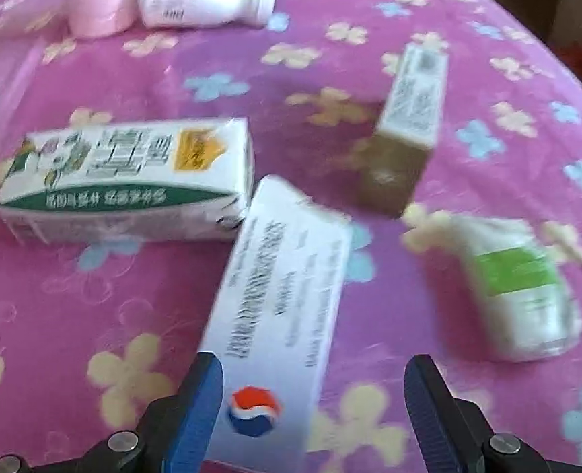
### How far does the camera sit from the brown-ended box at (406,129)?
The depth is 7.0 in.

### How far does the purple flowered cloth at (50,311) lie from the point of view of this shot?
It's about 6.5 in away.

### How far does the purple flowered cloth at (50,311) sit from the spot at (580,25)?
roughly 70.1 in

